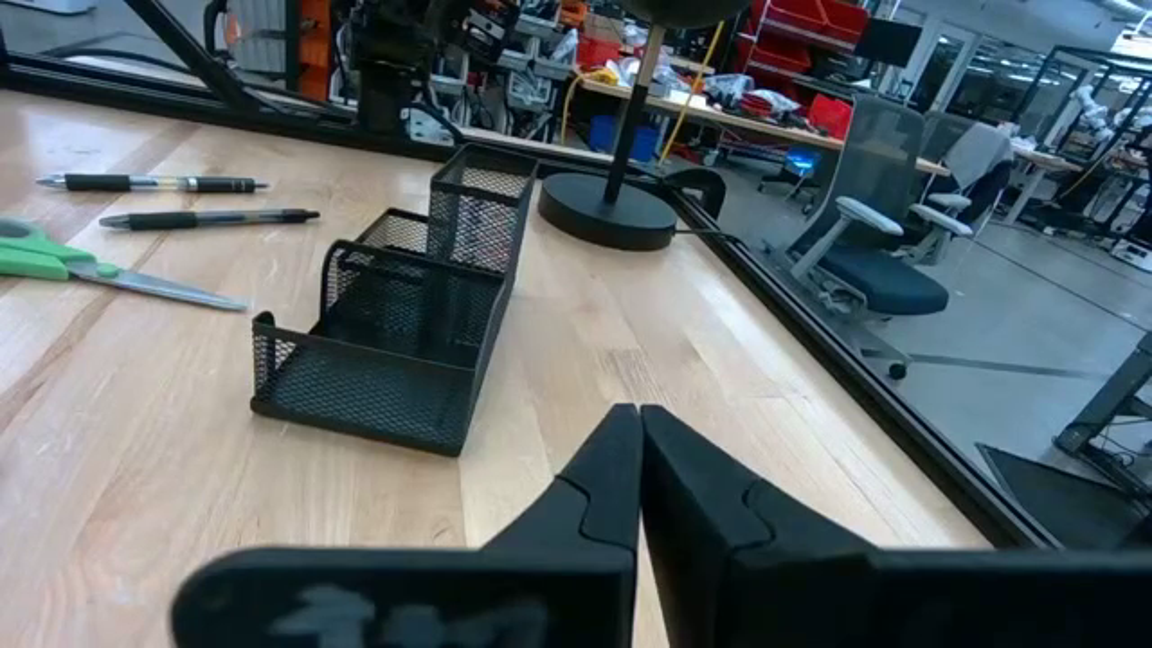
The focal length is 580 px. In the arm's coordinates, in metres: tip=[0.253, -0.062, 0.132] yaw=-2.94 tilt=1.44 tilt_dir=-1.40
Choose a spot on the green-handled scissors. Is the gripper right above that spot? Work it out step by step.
Green-handled scissors: pixel (33, 258)
Spot straight below the gripper: below the picture
Offset right in the picture: about -0.300 m
Offset up in the picture: about 0.216 m
Picture right, in the arm's axes = (cos(yaw), sin(yaw)) = (cos(-2.94), sin(-2.94)) = (-0.980, -0.200)
Picture up, in the arm's axes = (-sin(yaw), cos(yaw)) = (0.200, -0.980)
Move = offset right * picture right + offset up * picture up = -0.300 * (-0.980, -0.200) + 0.216 * (0.200, -0.980) = (0.337, -0.152) m
New position = tip + move = (0.253, -0.062) + (0.337, -0.152) = (0.590, -0.214) m
Distance to move = sqrt(0.337^2 + (-0.152)^2) = 0.370 m
Lined up (within 0.02 m)? 0.370 >= 0.02, so no
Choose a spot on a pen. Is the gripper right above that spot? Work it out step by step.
Pen: pixel (166, 218)
Spot straight below the gripper: below the picture
Offset right in the picture: about -0.279 m
Offset up in the picture: about 0.302 m
Picture right, in the arm's axes = (cos(yaw), sin(yaw)) = (cos(-2.94), sin(-2.94)) = (-0.980, -0.200)
Picture up, in the arm's axes = (-sin(yaw), cos(yaw)) = (0.200, -0.980)
Move = offset right * picture right + offset up * picture up = -0.279 * (-0.980, -0.200) + 0.302 * (0.200, -0.980) = (0.334, -0.240) m
New position = tip + move = (0.253, -0.062) + (0.334, -0.240) = (0.587, -0.302) m
Distance to move = sqrt(0.334^2 + (-0.240)^2) = 0.411 m
Lined up (within 0.02 m)? 0.411 >= 0.02, so no
